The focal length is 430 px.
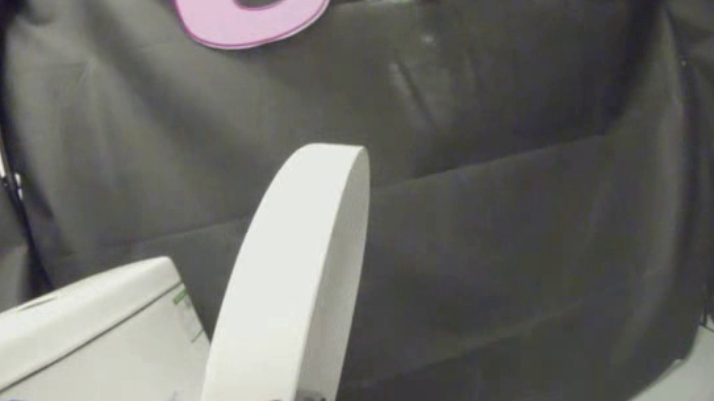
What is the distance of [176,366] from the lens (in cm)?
35.5

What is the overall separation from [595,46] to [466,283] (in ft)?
2.089

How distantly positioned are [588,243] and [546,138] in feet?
0.823

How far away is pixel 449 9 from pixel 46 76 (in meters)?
0.702

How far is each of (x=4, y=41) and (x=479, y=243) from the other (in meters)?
0.938

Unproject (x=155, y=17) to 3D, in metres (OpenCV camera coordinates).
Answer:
(-0.319, -0.361, 0.603)

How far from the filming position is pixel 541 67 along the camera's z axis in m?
0.741

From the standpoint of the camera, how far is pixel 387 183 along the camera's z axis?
0.695 m

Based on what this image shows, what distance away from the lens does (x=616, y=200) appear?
2.580 feet

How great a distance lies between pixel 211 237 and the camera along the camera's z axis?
62.9 centimetres

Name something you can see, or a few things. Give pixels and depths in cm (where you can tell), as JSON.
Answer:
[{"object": "tank", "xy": [53, 381], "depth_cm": 21.8}, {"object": "toilet lid", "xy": [289, 275]}]

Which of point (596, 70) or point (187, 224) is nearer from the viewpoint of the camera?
point (187, 224)

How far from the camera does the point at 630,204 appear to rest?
79.1 centimetres

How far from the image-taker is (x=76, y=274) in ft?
1.857

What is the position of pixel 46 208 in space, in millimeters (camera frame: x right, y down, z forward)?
(-482, 3, 550)

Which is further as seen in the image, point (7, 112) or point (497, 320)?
point (497, 320)

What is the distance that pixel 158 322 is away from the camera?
0.356 m

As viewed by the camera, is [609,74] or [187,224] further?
[609,74]
